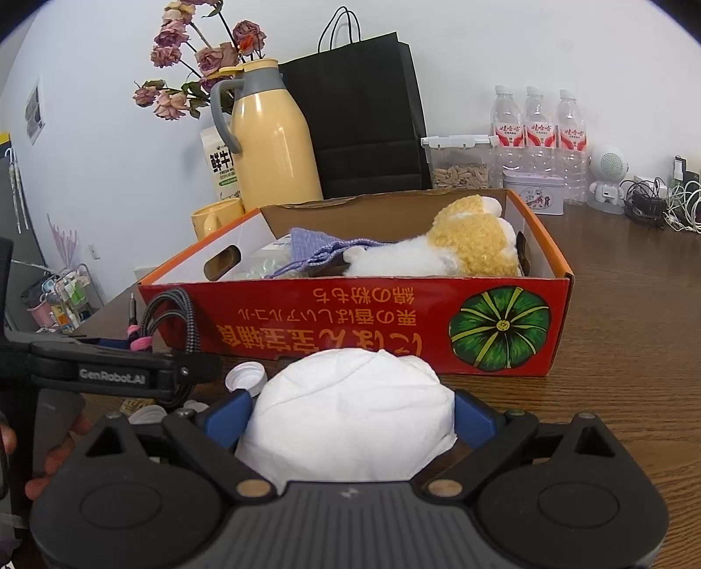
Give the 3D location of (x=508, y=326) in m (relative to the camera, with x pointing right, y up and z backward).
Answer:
(0.088, -0.006, -0.167)

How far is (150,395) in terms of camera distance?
0.15 metres

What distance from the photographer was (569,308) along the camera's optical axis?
0.777 feet

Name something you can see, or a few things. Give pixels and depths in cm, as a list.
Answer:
- white wad (351, 412): 11.3 cm

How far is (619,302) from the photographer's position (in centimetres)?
22.7

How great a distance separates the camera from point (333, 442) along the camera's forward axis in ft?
0.35

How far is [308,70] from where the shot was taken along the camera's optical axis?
19.12 inches

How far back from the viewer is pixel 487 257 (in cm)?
17.3

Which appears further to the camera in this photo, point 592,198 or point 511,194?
point 592,198

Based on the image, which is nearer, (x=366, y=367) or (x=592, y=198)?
(x=366, y=367)

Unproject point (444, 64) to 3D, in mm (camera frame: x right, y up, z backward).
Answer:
(181, 488, -474)

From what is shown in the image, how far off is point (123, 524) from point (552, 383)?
217 millimetres

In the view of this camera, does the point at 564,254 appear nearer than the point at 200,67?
Yes

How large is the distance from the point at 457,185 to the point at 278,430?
49.9cm

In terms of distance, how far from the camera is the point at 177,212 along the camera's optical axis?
92.9 centimetres

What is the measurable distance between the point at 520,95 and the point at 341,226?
0.45 m

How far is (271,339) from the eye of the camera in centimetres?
22.8

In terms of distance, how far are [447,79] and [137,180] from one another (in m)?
1.05
